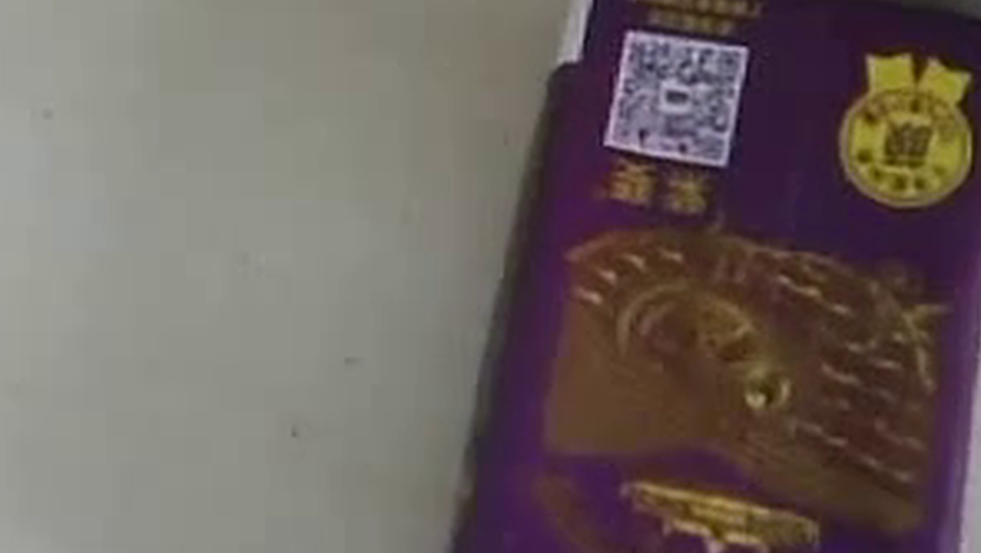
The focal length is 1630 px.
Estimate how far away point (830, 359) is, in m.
0.170
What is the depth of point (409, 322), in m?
0.204
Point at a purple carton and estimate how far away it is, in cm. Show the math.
Pixel: (707, 531)
Endpoints: (493, 352), (966, 433)
Apparent span = sqrt((966 - 493)**2 + (433 - 352)**2) = 480 px
Actual span ~ 4.9 cm
Depth = focal length * actual span / apparent span = 1630 * 4.9 / 480 = 16.6 cm
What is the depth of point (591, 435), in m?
0.170
